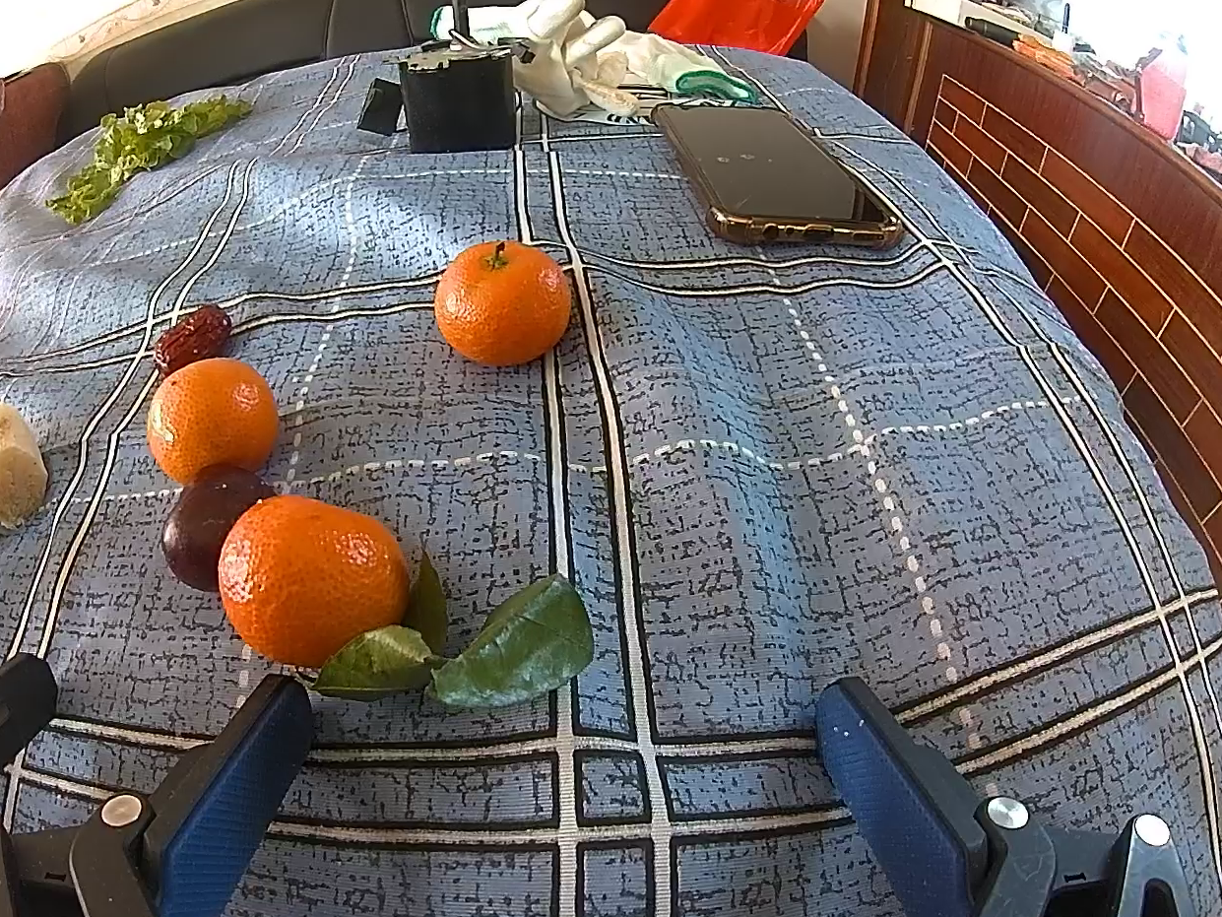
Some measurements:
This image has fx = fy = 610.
The span of the orange near (503, 299) from edge to edge is 0.037 metres.
In reality, the green leaf near (536, 642) is 0.016 metres wide.
By my estimate, the orange near (503, 299) is 0.150 metres from the camera.
As for the green leaf near (536, 642) and the red bag, the farther away is the red bag.
Going straight from the green leaf near (536, 642) to the red bag near (728, 2) covers 1.092 metres.
Physically, the green leaf near (536, 642) is about 0.028 metres in length.
